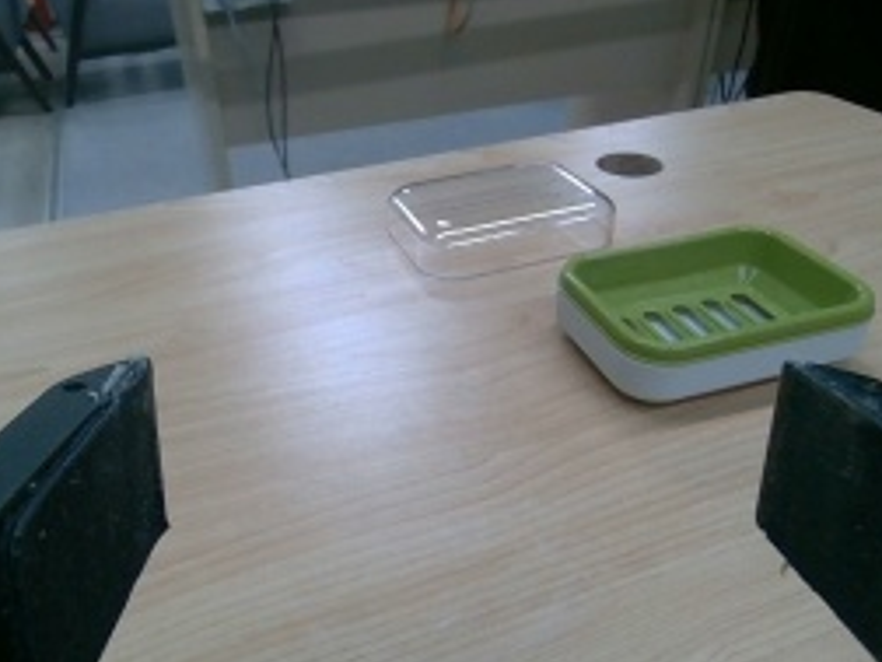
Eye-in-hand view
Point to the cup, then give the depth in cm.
I can't find the cup in this picture.

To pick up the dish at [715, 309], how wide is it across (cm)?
~13.9 centimeters

